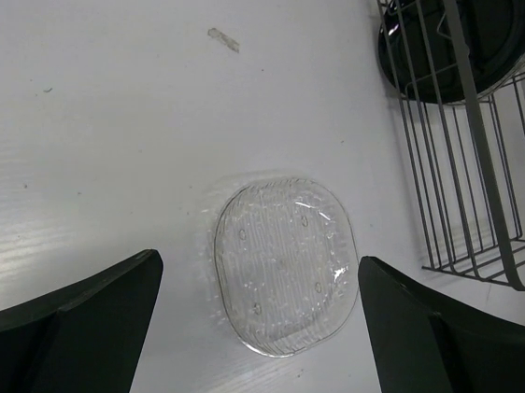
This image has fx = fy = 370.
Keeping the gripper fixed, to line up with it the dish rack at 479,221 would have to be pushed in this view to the left.
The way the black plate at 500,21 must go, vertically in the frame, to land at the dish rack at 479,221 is down.
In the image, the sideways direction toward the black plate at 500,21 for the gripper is right.
